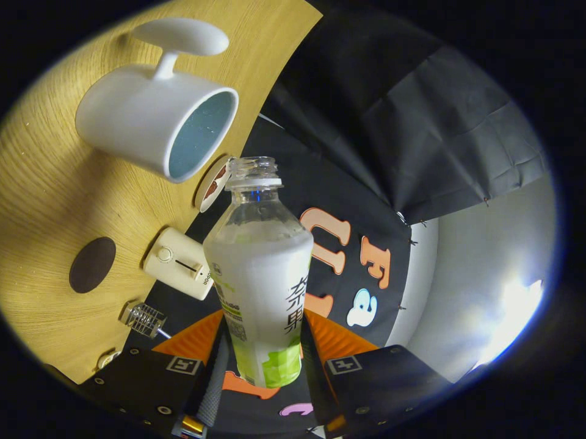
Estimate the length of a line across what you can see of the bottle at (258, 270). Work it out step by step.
Actual size ~ 4.9 cm
Endpoints: (210, 266), (307, 276)
Apparent size = sqrt((307 - 210)**2 + (276 - 266)**2) = 98 px
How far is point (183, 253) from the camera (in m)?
0.393
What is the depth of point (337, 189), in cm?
106.1
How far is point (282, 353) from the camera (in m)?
0.106
